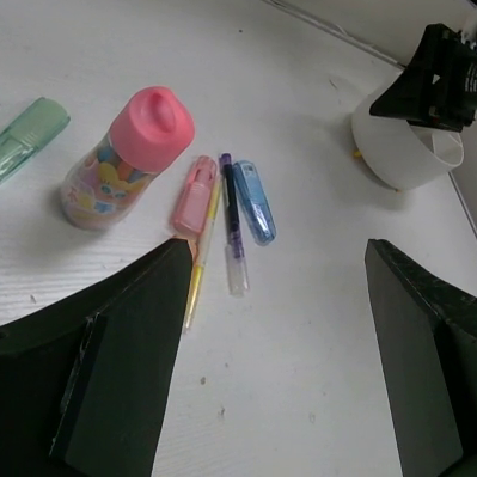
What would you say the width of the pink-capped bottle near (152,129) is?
~0.037 metres.

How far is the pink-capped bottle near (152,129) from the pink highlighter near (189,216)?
~0.140 metres.

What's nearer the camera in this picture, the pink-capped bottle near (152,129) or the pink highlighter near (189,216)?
The pink-capped bottle.

